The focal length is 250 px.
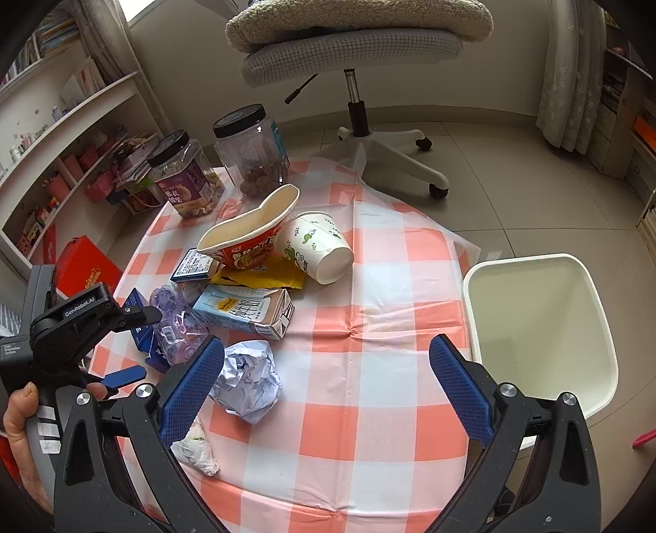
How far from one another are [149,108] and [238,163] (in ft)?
3.815

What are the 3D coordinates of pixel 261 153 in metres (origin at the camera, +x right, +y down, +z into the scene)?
(-0.110, -0.188, 0.377)

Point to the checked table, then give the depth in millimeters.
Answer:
[369, 369], 237 millimeters

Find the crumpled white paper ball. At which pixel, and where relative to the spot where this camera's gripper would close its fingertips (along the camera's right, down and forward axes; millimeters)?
(250,377), offset (-70, 62, 75)

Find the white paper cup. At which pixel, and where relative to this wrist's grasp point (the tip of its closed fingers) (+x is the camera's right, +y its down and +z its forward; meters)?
(316, 246), offset (-0.014, -0.060, 0.148)

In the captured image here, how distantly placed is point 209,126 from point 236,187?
3.283ft

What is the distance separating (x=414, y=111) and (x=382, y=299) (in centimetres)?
115.3

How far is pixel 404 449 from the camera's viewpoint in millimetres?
182

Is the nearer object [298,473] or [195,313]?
[298,473]

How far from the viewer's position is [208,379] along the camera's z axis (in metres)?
0.091

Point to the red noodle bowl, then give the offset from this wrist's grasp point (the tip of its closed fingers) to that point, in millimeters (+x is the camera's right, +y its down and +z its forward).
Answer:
(250,230), offset (-92, -81, 158)

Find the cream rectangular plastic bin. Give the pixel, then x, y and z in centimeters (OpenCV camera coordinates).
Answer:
[541,328], at (29.3, 8.3, 24.6)

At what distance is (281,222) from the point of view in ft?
0.994

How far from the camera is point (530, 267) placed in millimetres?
258

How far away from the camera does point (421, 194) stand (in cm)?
73.9

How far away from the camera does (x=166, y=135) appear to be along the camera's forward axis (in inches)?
41.12

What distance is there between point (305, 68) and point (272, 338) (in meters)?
0.431

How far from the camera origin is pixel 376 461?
18.0 centimetres

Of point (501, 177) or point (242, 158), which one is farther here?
point (501, 177)

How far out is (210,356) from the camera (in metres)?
0.096

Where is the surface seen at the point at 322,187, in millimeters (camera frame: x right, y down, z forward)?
(-10, -136, 416)
